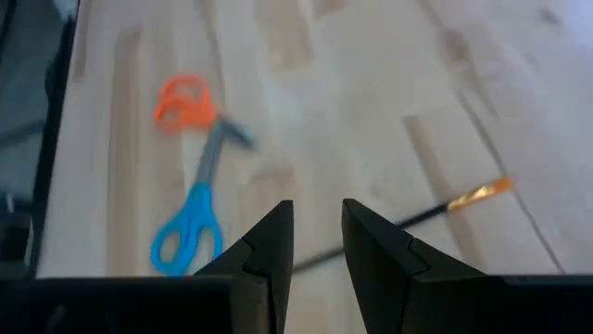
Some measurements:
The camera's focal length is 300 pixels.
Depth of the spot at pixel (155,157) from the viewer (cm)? The camera sees the spot at pixel (155,157) at a depth of 26.6cm.
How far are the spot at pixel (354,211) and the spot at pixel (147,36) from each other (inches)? Going straight from the spot at pixel (354,211) to the spot at pixel (147,36) covers 13.5in.
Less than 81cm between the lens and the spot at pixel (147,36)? yes
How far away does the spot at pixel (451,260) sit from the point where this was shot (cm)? From where the picture was taken, the spot at pixel (451,260) is about 6.5cm away.
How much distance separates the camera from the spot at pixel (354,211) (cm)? Seen from the camera, the spot at pixel (354,211) lies at a depth of 9.3cm.
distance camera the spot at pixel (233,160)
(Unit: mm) The distance from the camera to the spot at pixel (233,160) is 245mm.
